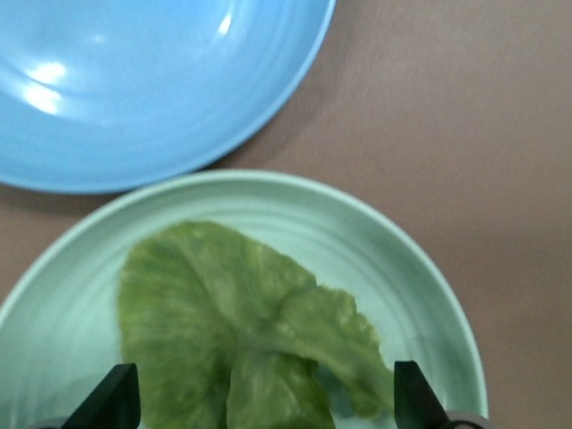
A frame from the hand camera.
In this wrist-cam shot, is the lettuce at x=238, y=332 on the left or the right side of the fingers?
=> Left
How far into the scene is the lettuce at x=238, y=332, counting from the camera?
=> 16.9 centimeters
The mint plate at x=58, y=310 is the target. How far do I shift sideways and vertically to align?
=> 8.4 centimeters to the left and 1.9 centimeters up
how far ahead along the gripper direction is the mint plate at x=58, y=310
=> 1.1 centimeters
